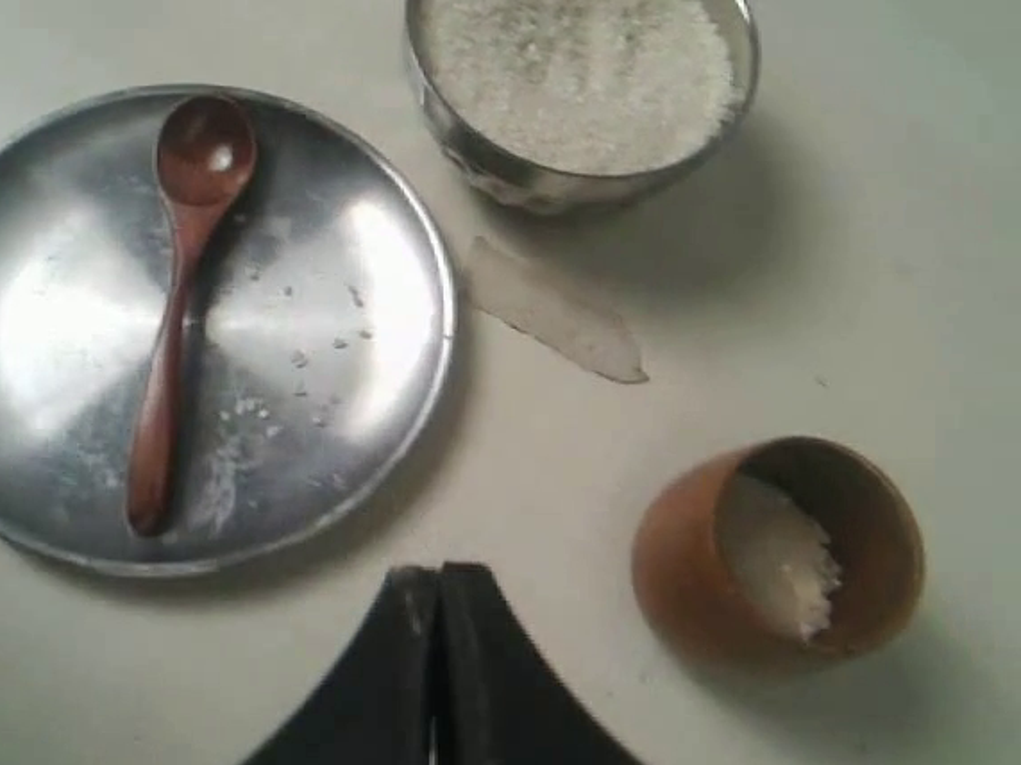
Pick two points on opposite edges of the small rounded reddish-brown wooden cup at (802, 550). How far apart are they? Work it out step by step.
Physical size ~ 8.6 cm
Edges: (638, 594), (914, 521)
Size in the image = sqrt((914 - 638)**2 + (594 - 521)**2) = 285 px
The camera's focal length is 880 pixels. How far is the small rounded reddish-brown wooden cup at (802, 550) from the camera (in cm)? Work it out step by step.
Distance = focal length * physical size / size in the image = 880 * 8.6 / 285 = 26.6 cm
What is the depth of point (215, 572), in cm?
31.1
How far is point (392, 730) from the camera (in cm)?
7.7
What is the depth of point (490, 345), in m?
0.35
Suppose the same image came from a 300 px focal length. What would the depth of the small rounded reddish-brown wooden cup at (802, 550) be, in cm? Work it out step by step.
Distance = focal length * physical size / size in the image = 300 * 8.6 / 285 = 9.1 cm
